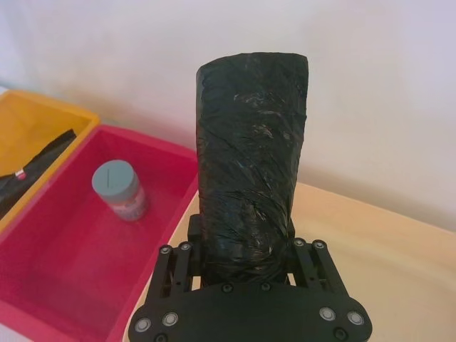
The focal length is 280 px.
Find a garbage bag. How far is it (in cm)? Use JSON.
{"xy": [252, 94], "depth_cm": 12.3}
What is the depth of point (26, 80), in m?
0.53
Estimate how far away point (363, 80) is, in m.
0.24
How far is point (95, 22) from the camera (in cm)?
33.8
